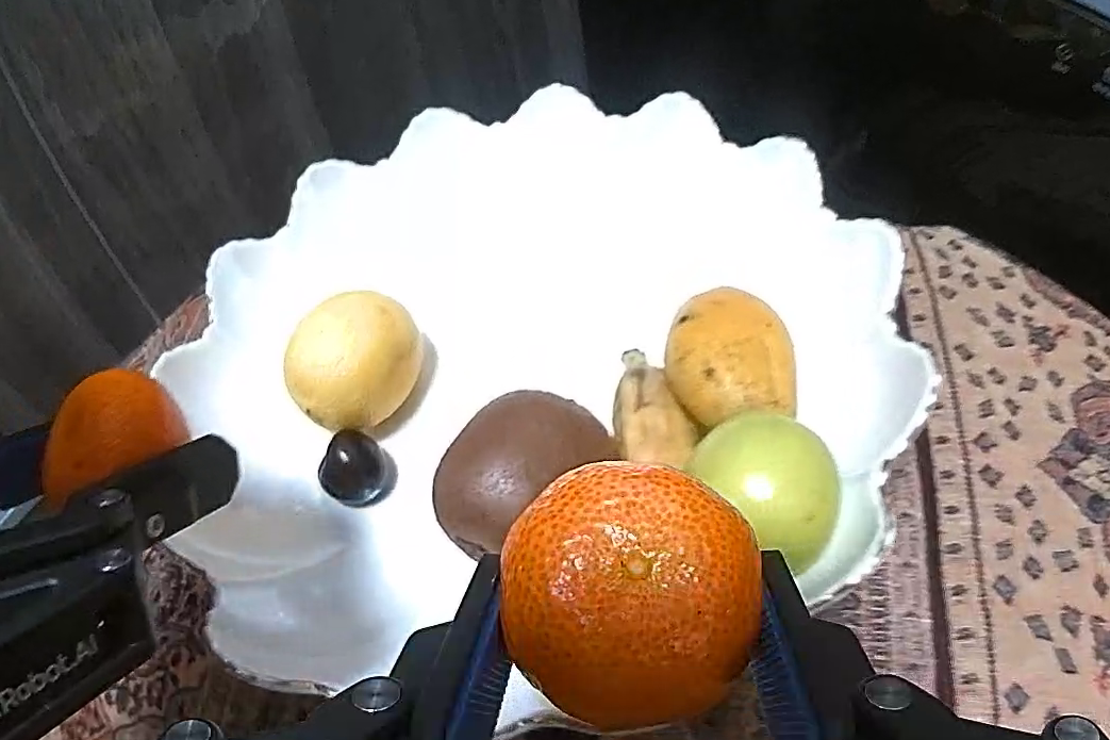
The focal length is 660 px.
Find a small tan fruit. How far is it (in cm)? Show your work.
Location: (728, 343)
Edges: (665, 365), (792, 346)
Span in pixels = sqrt((792 - 665)**2 + (365 - 346)**2) = 128 px
Physical span ~ 4.6 cm
Depth = focal length * physical span / span in pixels = 660 * 4.6 / 128 = 23.7 cm
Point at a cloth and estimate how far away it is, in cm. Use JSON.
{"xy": [1065, 564], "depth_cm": 21.2}
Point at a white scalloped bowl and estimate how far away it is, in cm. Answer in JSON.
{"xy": [545, 242], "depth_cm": 30.3}
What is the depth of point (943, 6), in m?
0.281
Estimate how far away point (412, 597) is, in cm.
22.0
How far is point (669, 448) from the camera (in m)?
0.220
